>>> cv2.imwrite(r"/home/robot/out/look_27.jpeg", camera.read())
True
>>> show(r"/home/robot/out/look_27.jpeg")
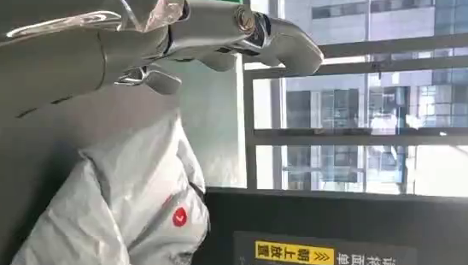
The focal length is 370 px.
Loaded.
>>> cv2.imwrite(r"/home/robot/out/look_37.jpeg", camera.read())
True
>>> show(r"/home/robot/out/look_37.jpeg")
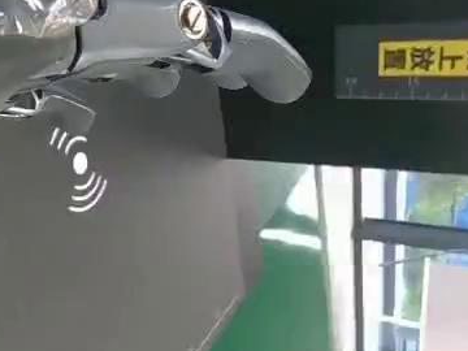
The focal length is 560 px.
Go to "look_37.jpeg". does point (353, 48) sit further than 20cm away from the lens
yes
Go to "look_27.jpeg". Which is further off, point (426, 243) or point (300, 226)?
Point (300, 226) is deeper.
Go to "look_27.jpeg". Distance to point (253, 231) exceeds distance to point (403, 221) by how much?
Around 8cm deeper.
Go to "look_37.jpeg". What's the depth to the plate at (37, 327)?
It's roughly 28cm from the lens.
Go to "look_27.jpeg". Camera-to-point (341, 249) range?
About 38cm from the camera.
